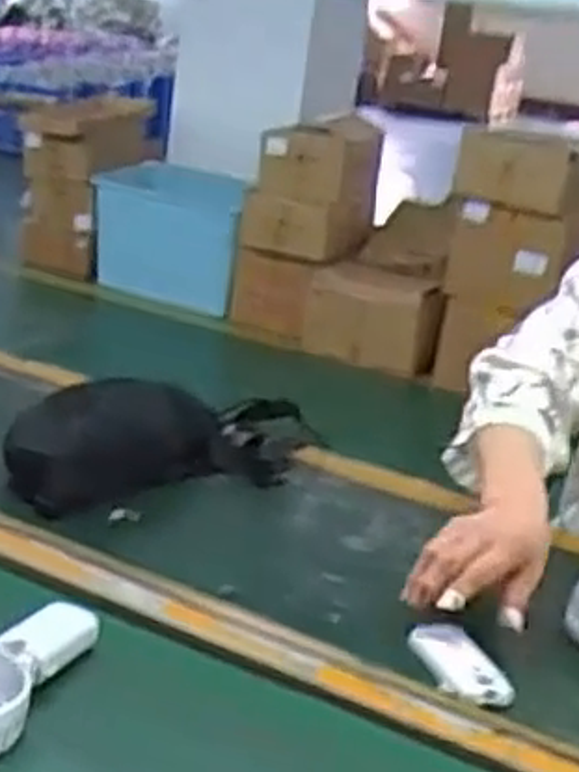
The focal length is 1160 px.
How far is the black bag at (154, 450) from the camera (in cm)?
117.2
